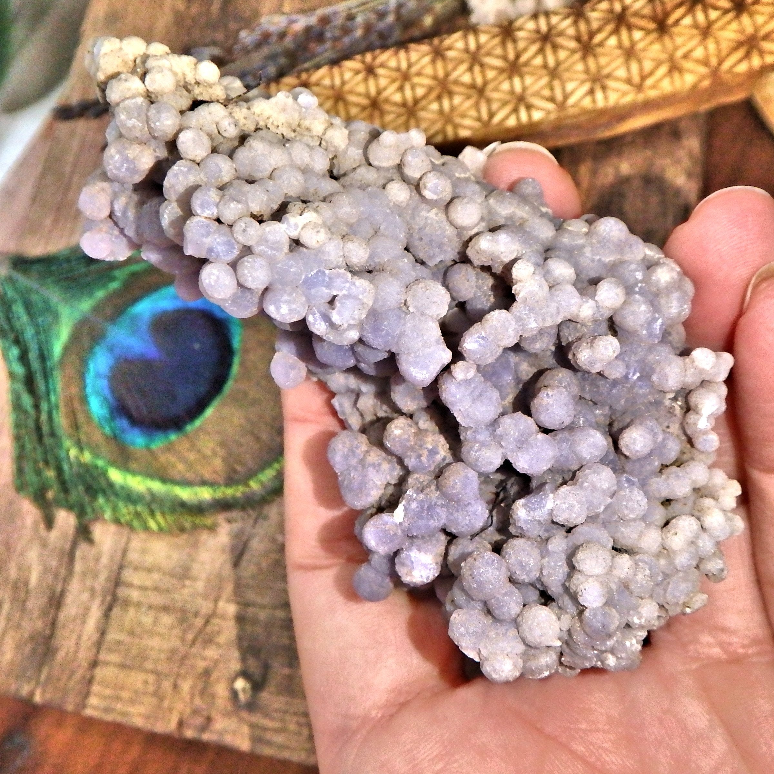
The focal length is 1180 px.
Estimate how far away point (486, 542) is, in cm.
16.0
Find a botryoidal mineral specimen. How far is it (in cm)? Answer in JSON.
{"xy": [442, 358], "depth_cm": 15.1}
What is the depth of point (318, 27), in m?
0.204
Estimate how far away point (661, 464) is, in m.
0.162
